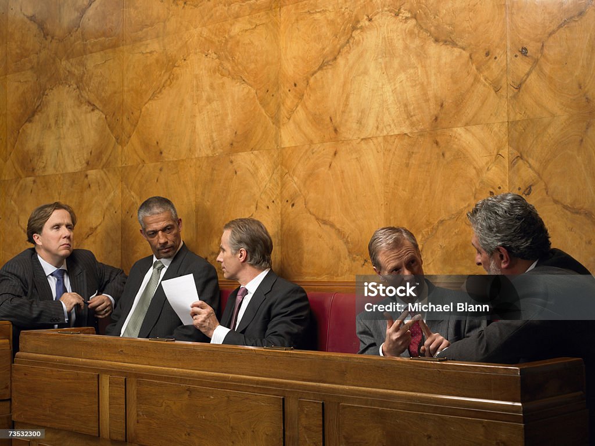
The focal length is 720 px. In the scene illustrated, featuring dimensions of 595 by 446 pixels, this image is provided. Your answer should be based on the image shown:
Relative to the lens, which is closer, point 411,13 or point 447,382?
point 447,382

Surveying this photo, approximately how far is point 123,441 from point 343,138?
2.17 m

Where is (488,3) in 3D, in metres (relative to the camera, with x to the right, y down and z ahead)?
(1.00, -1.15, 3.75)

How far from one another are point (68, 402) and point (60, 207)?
1.89 metres

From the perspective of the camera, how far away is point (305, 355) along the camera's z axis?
2520mm

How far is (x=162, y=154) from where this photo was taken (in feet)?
17.1

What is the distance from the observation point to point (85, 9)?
5.79 m

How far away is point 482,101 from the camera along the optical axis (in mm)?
3754

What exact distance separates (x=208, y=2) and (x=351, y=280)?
2.22 meters

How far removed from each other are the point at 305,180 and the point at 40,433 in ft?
6.87

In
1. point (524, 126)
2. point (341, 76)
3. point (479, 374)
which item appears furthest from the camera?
point (341, 76)

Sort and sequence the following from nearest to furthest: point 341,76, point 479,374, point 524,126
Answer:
point 479,374 < point 524,126 < point 341,76

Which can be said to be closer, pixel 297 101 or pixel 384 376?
pixel 384 376

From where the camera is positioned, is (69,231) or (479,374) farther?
(69,231)

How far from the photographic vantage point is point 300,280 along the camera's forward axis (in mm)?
4473

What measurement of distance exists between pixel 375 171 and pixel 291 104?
2.53 feet

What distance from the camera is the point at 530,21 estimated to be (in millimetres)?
3592

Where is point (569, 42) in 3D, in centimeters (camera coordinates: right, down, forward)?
(132, -88, 347)

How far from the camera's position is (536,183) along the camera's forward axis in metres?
3.56

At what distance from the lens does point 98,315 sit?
462 centimetres

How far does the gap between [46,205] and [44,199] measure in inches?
54.1

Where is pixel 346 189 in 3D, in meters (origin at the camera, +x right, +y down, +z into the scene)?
(0.29, -0.20, 4.27)

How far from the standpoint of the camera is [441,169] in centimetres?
390
